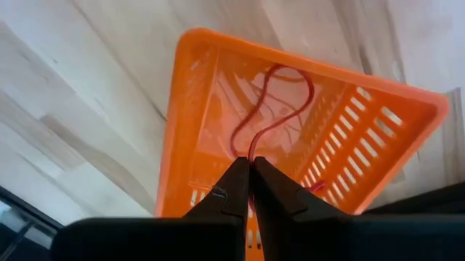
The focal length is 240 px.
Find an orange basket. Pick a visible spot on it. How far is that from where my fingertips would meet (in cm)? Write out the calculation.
Where the fingertips would meet: at (254, 168), depth ≈ 10.9 cm
Orange basket: at (217, 94), depth ≈ 15.7 cm
Ahead = object depth − fingertip depth = 15.7 − 10.9 = 4.8 cm
Right of the fingertips ≈ -2.0 cm
Down from the fingertips ≈ -4.1 cm
Straight-line distance = √(ahead² + right² + down²) = √(4.8² + (-2.0)² + (-4.1)²) = 6.6 cm
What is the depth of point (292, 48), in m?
0.141
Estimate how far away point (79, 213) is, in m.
0.248
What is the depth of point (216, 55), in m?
0.140
